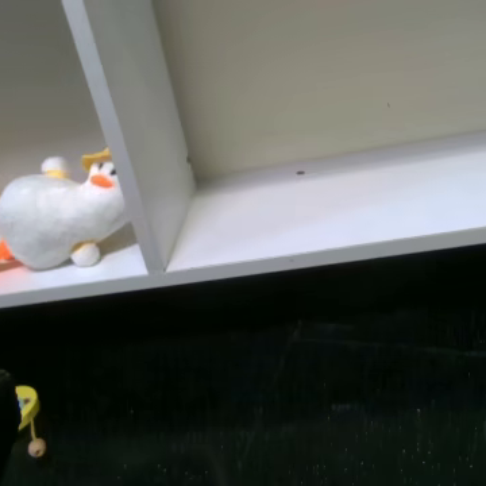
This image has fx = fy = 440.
1. If the camera wanted to lean toward the white duck plush, which way would it lean, left or right? Format: JSON
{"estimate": "left"}
2. If the gripper moved right, as seen from its wrist camera, would that carry it toward the white duck plush? Format: JSON
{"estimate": "no"}
